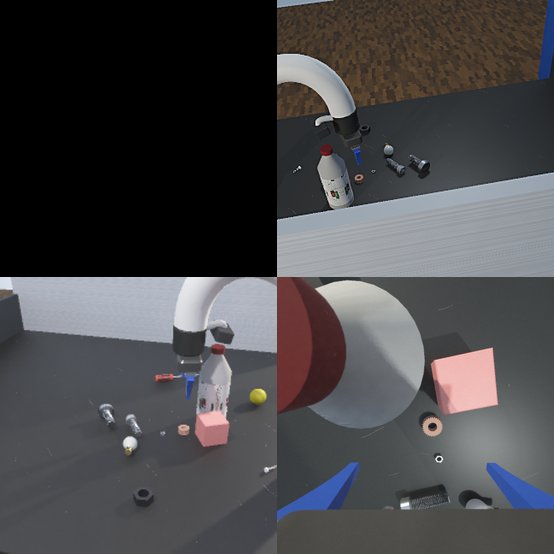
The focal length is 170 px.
Prompt: From the nut at 438,460, how far is the block at 465,381?
[A] 0.26 metres
[B] 0.12 metres
Response: B

Prompt: What's the camera depth reading for the gear at 434,430?
[A] 0.45 metres
[B] 0.22 metres
Response: B

Prompt: How far away from the viewer does the bolt at 424,501 sit?
[A] 0.23 metres
[B] 0.44 metres
[C] 0.82 metres
Response: A

Prompt: What's the depth to the nut at 438,460?
[A] 0.43 metres
[B] 0.07 metres
[C] 0.23 metres
[D] 0.13 metres
Response: C

Prompt: Ranking the point at 541,419 and the bottle at 310,351 by distance from the camera, which comes out farther?
[A] the bottle at 310,351
[B] the point at 541,419
Response: B

